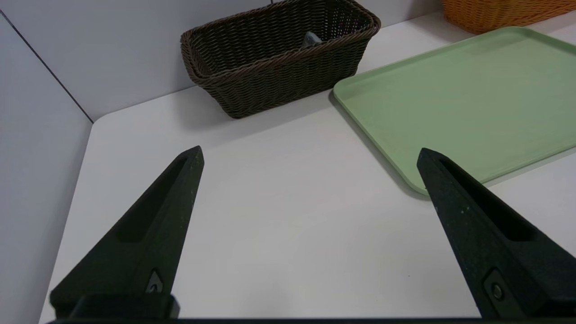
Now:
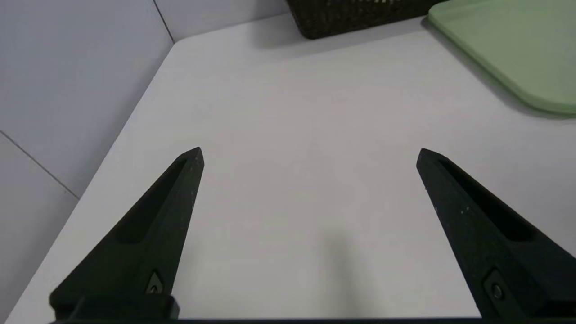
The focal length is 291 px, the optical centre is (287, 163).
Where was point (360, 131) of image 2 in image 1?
[295, 226]
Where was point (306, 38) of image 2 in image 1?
[231, 118]
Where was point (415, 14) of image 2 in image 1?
[321, 88]
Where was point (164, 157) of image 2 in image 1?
hidden
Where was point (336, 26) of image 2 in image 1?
[256, 106]
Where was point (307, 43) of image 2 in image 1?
[233, 124]
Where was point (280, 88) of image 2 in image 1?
[217, 181]
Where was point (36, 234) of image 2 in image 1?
out of view
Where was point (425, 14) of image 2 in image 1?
[330, 88]
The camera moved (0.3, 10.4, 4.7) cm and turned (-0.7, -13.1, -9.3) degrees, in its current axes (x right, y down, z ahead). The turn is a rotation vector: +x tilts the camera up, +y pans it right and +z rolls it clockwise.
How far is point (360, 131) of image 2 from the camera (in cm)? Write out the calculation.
In image 1: (295, 226)
Lens distortion: small
With the camera's turn undone = (295, 226) rotated by (0.7, 13.1, 9.3) degrees = (352, 230)
Parallax in y = 230 - 131 = 99 px
Pixels from centre = 230 - 163 = 67 px
Depth = (focal length * move down - pixels from centre * move ahead) / parallax = (291 * 10.4 - 67 * 4.7) / 99 = (3026.4 - 314.9) / 99 = 2711.5 / 99 = 27.4 cm
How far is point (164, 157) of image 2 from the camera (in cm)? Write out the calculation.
In image 1: hidden, so can't triangulate
Depth: about 31.5 cm
